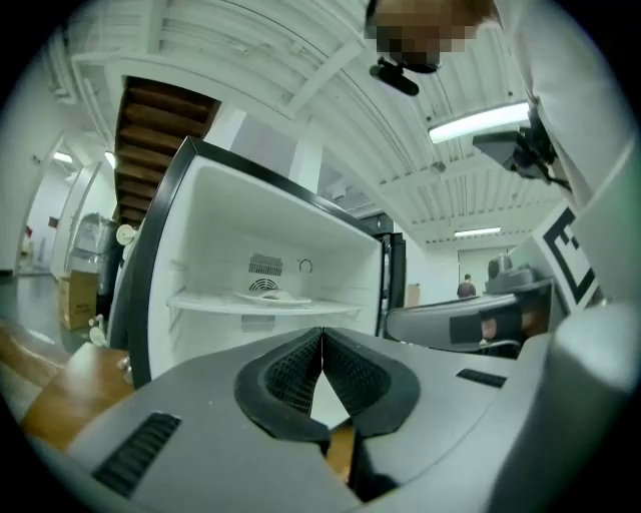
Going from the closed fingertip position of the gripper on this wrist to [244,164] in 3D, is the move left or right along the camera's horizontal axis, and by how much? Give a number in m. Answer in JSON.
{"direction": "left", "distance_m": 0.123}

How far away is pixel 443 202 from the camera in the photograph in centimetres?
319.2

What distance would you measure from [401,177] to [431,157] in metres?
0.730

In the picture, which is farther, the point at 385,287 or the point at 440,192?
the point at 440,192

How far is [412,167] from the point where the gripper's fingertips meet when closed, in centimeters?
335.5

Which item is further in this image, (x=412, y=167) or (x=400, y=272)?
(x=412, y=167)

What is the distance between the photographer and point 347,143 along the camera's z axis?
2148 millimetres

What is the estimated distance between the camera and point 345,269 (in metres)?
0.433

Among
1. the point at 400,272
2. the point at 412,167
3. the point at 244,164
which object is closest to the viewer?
the point at 244,164

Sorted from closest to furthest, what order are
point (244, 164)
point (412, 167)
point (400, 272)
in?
point (244, 164) < point (400, 272) < point (412, 167)

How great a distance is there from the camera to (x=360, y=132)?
190.6 centimetres

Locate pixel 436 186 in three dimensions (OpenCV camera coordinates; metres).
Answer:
(2.565, -1.575, 2.728)

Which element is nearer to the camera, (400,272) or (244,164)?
(244,164)

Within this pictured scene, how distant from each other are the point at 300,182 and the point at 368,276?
1.397m

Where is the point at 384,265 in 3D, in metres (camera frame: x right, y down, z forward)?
(0.169, 0.021, 0.391)

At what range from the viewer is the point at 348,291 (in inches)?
16.18

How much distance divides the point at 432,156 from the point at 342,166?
64.61 inches

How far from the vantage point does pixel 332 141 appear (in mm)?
1968

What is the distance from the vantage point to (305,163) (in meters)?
1.538

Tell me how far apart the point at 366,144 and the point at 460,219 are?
3894mm

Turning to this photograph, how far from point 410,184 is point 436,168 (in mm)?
855

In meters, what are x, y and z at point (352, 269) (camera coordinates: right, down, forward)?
(0.086, 0.033, 0.419)

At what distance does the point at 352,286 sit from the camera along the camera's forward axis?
407 millimetres

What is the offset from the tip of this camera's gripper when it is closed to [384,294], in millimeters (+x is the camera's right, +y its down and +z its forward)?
(158, 45, 268)

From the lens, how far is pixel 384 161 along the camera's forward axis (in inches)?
94.90

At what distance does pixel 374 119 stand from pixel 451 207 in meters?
3.326
